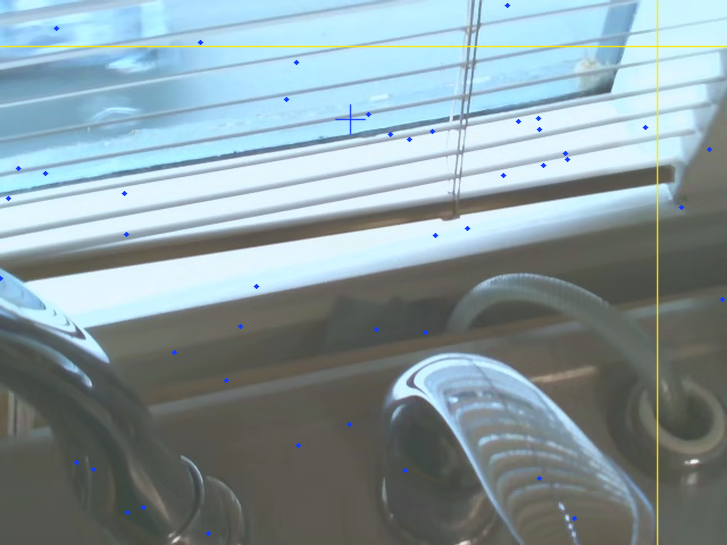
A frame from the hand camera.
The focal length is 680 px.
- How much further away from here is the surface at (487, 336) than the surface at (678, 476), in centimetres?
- Behind the surface at (678, 476), at a greater camera distance, sits the surface at (487, 336), by 5.3 cm.
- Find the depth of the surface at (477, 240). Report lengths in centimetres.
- In this image, the depth of the surface at (477, 240) is roughly 50.4 cm.
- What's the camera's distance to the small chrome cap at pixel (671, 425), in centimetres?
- As far as I can tell, the small chrome cap at pixel (671, 425) is 29.9 cm from the camera.
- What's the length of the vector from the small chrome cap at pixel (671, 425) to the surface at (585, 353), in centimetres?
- The vector from the small chrome cap at pixel (671, 425) to the surface at (585, 353) has a length of 5.3 cm.
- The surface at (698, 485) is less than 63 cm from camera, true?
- Yes.
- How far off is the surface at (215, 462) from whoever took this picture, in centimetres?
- As far as I can tell, the surface at (215, 462) is 30.0 cm from the camera.
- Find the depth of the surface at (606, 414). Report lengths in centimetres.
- The depth of the surface at (606, 414) is 31.9 cm.
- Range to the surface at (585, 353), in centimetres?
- The surface at (585, 353) lies at roughly 33.8 cm from the camera.
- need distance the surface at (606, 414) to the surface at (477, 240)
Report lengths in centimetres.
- Taking depth into account, the surface at (606, 414) and the surface at (477, 240) are 20.8 cm apart.
